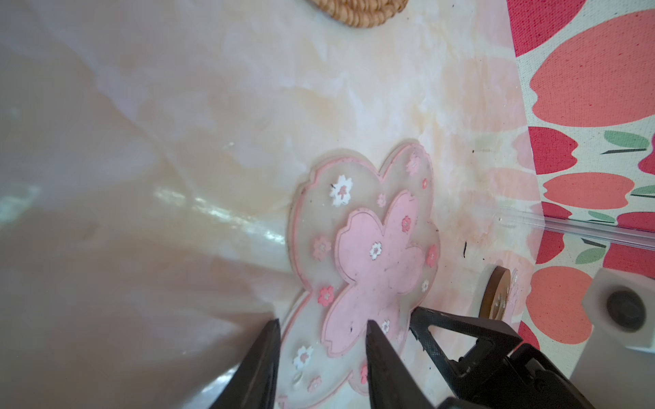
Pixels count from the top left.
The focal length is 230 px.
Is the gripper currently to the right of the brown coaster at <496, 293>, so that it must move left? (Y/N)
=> N
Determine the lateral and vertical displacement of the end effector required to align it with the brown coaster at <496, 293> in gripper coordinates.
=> 9.5 in right, 6.5 in down.
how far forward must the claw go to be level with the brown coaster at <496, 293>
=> 6.6 in forward.
